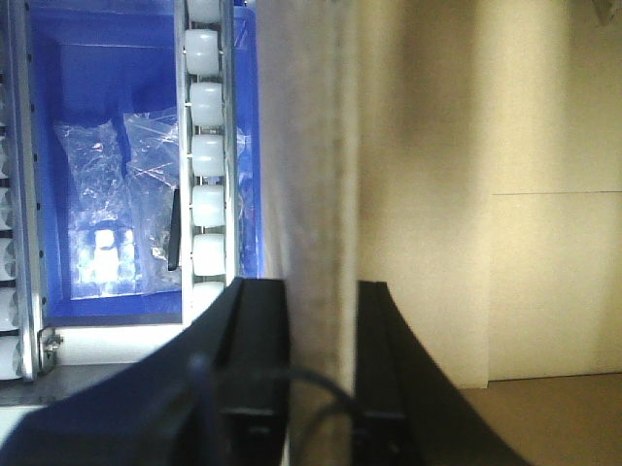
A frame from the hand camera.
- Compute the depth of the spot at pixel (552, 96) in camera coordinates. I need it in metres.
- 0.32 m
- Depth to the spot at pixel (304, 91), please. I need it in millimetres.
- 78 mm
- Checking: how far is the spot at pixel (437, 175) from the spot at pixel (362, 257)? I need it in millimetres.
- 73 mm
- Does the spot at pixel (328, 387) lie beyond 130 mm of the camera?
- no
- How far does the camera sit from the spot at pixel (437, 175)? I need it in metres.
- 0.31 m
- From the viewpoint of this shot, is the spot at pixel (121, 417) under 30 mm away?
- no
